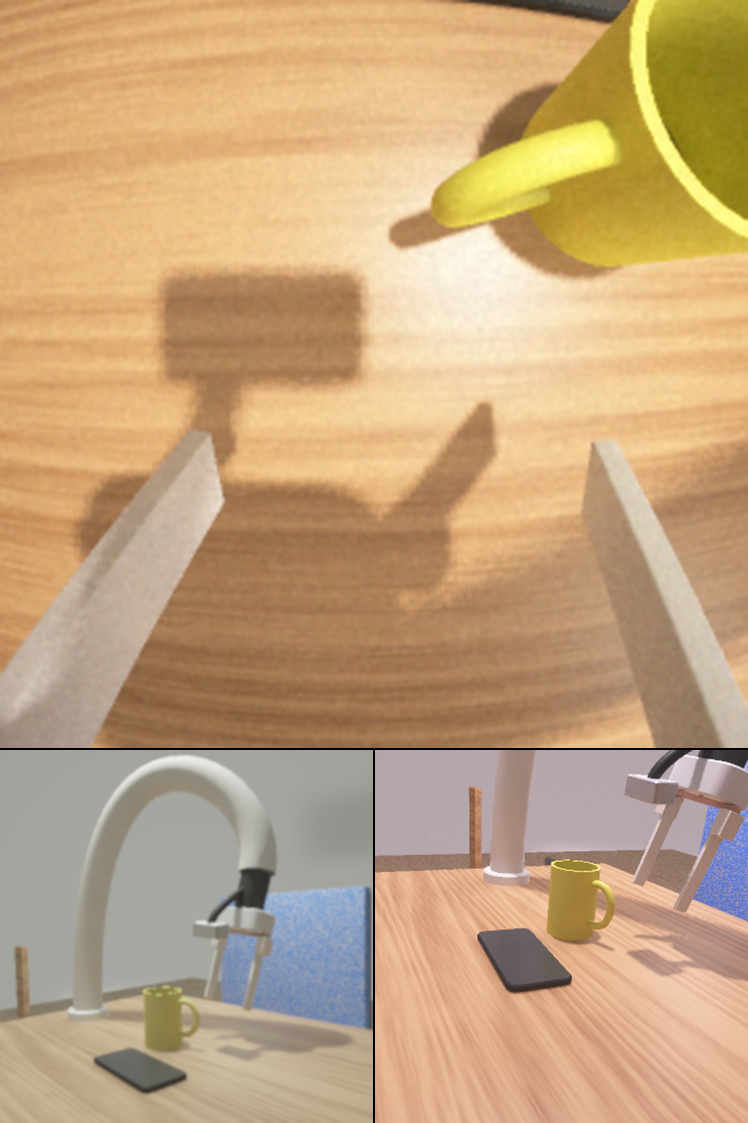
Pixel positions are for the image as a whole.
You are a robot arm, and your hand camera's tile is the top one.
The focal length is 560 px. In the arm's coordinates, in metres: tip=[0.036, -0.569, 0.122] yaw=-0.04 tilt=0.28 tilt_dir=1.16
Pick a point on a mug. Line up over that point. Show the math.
Mug: at (723, 108)
Going straight down, the gripper lands at: (393, 411)
Offset right in the picture ~ 0.098 m
Offset up in the picture ~ 0.098 m
Picture right, in the arm's axes = (cos(yaw), sin(yaw)) = (cos(-0.04), sin(-0.04)) = (0.999, -0.040)
Picture up, in the arm's axes = (-sin(yaw), cos(yaw)) = (0.040, 0.999)
Move = offset right * picture right + offset up * picture up = 0.098 * (0.999, -0.040) + 0.098 * (0.040, 0.999) = (0.102, 0.094) m
Goal = tip + move = (0.036, -0.569) + (0.102, 0.094) = (0.138, -0.475) m
Distance to move = sqrt(0.102**2 + 0.094**2) = 0.139 m
Lined up before moving (within 0.02 m)? 0.139 >= 0.02, so no
